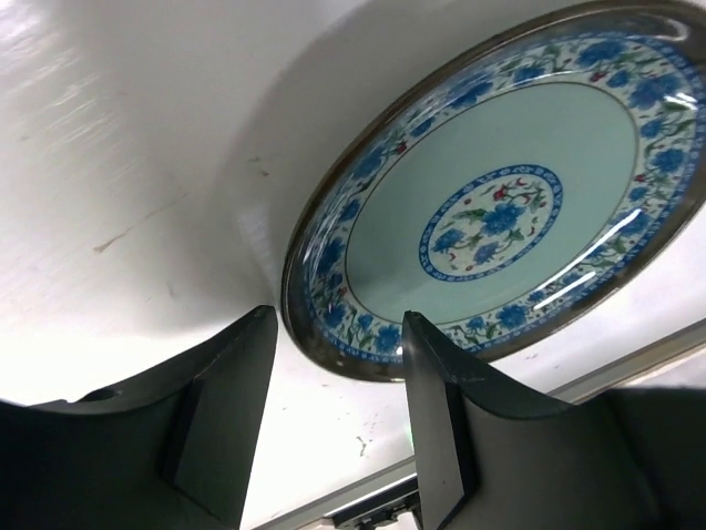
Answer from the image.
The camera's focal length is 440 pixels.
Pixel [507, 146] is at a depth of 13 centimeters.
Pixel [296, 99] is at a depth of 10 centimeters.
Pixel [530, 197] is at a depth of 14 centimeters.
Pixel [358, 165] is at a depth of 11 centimeters.
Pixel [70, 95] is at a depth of 8 centimeters.
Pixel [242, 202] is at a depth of 12 centimeters.
